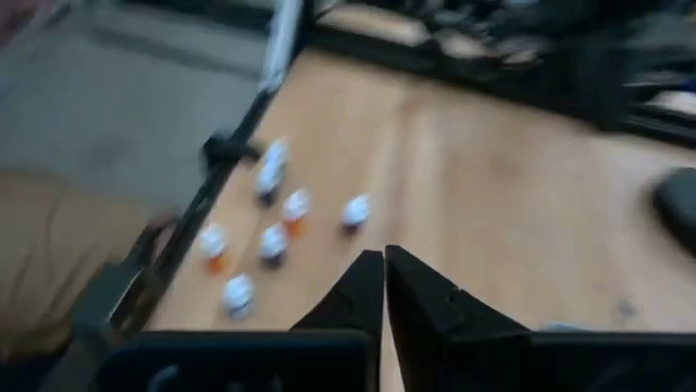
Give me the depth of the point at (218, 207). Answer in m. about 0.328 metres
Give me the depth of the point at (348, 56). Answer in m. about 0.519 metres
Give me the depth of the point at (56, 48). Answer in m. about 1.663 metres
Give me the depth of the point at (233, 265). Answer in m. about 0.296 metres
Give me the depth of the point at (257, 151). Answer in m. about 0.374 metres
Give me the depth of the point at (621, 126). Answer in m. about 0.517 metres
